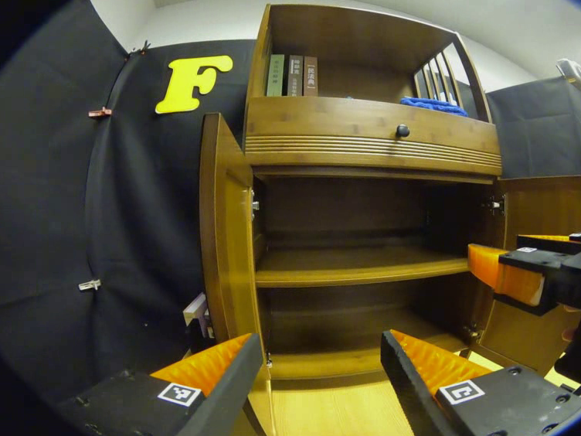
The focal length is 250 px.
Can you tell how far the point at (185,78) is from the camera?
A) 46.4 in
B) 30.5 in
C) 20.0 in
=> B
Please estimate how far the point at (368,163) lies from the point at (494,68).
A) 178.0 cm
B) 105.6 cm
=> A
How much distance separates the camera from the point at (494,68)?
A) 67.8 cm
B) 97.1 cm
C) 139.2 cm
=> B
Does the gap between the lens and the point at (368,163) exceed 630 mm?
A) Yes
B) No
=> B
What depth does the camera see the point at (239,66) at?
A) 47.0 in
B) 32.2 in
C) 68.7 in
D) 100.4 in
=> B
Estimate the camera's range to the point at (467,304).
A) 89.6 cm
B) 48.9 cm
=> B
